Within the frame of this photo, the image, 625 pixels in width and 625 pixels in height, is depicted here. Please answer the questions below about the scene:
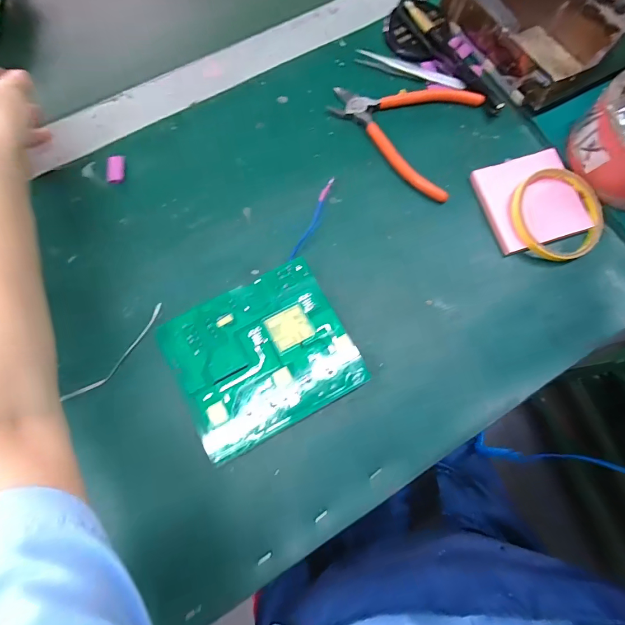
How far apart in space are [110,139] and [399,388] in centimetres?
34.8

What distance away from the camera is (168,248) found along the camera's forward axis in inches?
12.82

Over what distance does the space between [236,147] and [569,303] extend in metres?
0.335

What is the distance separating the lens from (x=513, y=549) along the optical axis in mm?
265

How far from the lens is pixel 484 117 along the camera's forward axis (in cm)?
37.5

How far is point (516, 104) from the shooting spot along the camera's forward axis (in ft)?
1.203

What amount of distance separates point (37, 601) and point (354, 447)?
208 millimetres

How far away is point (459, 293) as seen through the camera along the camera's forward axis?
32.5 centimetres

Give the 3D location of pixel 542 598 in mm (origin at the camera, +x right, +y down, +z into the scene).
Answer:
(115, 144, 187)

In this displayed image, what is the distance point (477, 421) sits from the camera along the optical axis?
0.298 m

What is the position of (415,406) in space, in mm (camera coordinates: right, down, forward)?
(84, 77, 304)

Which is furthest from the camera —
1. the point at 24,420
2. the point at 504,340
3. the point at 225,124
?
the point at 225,124

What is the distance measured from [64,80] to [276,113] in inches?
9.48

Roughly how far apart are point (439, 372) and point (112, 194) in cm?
32.6

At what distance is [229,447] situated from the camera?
0.270 m

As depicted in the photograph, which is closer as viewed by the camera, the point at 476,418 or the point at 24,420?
the point at 24,420

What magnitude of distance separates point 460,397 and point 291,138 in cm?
28.2

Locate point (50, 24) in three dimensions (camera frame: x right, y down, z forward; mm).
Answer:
(-287, -316, 408)

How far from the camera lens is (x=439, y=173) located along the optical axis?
36.2 centimetres

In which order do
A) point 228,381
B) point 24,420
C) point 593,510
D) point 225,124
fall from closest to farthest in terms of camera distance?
point 24,420 < point 228,381 < point 225,124 < point 593,510

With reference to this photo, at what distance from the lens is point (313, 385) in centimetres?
28.4

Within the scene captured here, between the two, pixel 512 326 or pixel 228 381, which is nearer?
pixel 228 381

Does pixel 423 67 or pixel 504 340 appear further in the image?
pixel 423 67
